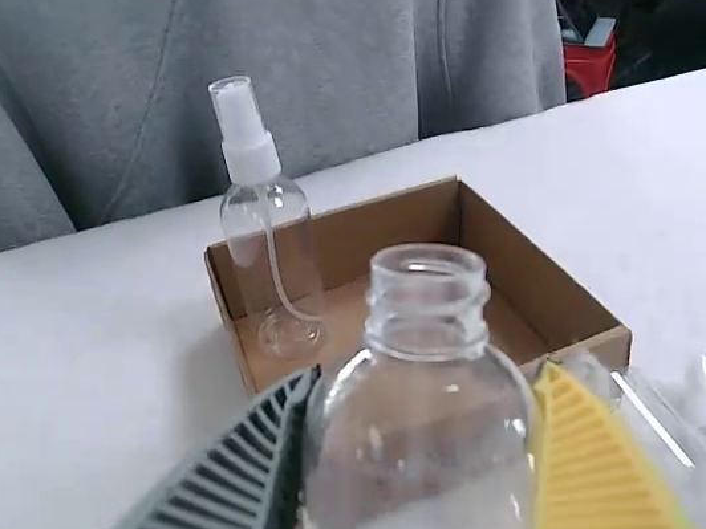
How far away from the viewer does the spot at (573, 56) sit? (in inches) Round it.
52 in
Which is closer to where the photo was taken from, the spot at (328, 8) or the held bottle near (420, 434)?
the held bottle near (420, 434)
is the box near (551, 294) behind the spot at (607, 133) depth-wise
no
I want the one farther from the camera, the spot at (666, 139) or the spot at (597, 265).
the spot at (666, 139)
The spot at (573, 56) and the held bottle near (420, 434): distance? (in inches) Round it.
55 in
